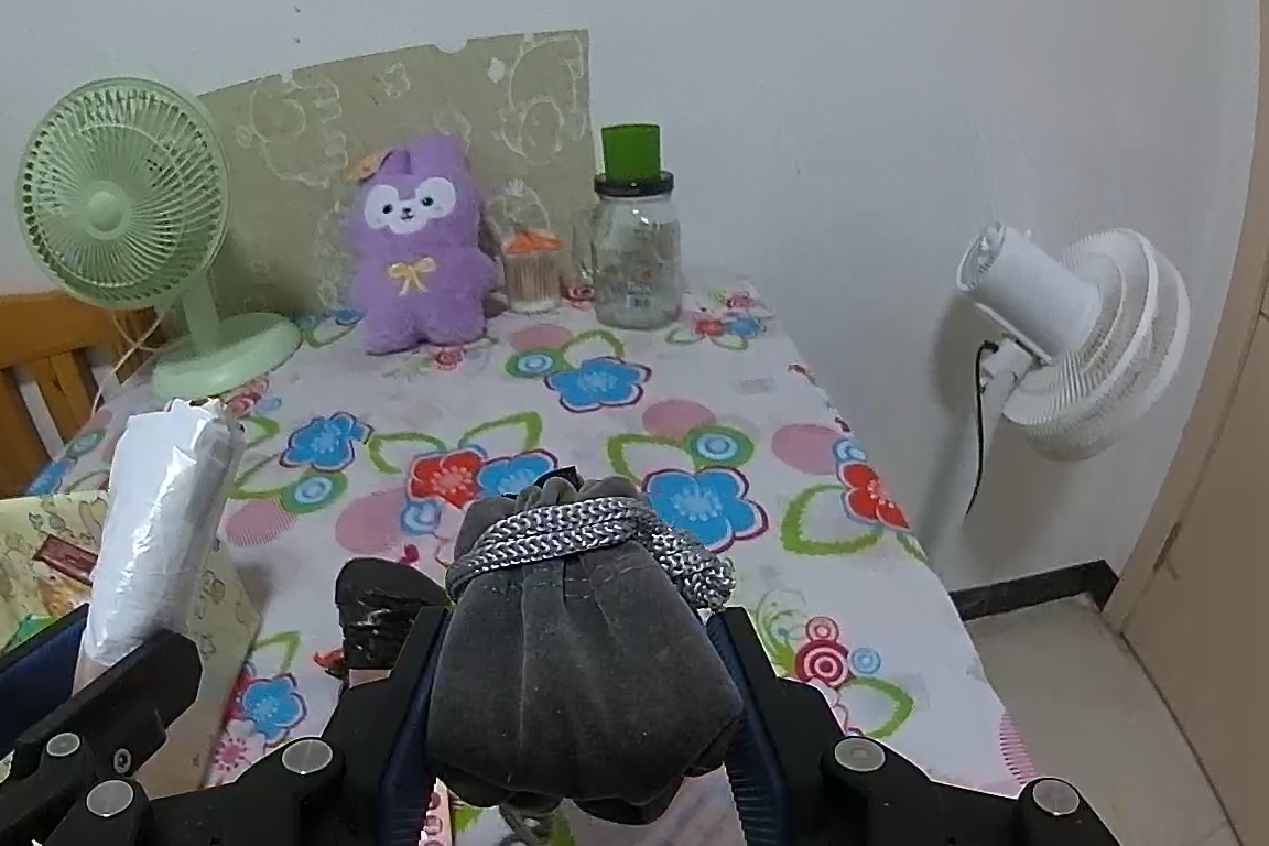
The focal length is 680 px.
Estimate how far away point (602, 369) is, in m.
0.564
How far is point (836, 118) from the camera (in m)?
0.651
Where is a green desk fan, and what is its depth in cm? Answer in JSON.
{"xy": [123, 198], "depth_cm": 43.6}
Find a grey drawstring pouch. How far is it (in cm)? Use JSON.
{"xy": [583, 681], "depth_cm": 9.3}
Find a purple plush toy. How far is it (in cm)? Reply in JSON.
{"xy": [423, 278], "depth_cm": 59.8}
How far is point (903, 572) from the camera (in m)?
0.346
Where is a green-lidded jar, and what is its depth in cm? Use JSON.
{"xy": [638, 253], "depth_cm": 58.8}
